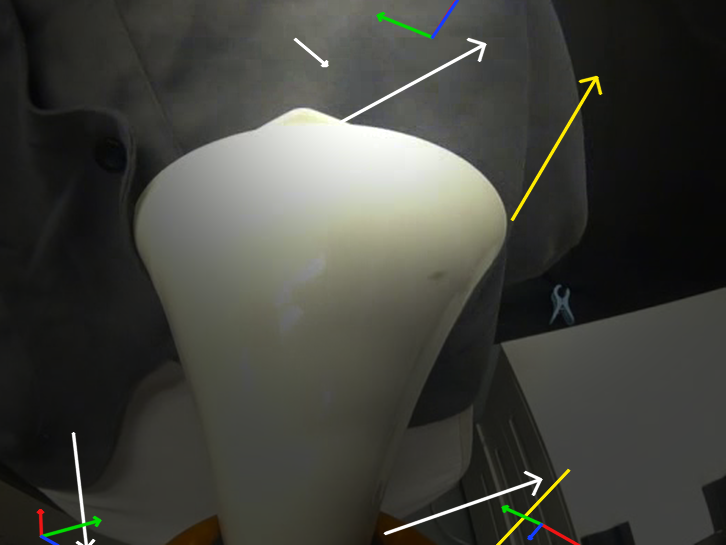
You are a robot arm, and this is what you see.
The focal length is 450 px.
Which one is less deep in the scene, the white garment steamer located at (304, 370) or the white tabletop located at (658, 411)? the white garment steamer
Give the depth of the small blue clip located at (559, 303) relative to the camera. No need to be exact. 1.43 meters
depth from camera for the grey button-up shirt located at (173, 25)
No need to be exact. 0.13 meters
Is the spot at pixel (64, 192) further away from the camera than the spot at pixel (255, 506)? yes
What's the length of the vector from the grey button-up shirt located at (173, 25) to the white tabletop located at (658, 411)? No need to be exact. 0.71 meters
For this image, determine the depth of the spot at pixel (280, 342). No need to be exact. 0.10 meters
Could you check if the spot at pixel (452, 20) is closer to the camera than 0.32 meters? yes
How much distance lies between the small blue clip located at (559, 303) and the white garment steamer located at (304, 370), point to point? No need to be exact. 1.49 meters
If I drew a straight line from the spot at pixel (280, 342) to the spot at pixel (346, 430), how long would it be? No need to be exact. 0.03 meters
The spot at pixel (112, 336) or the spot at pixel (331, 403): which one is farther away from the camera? the spot at pixel (112, 336)
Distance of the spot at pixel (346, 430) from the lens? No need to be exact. 0.10 meters
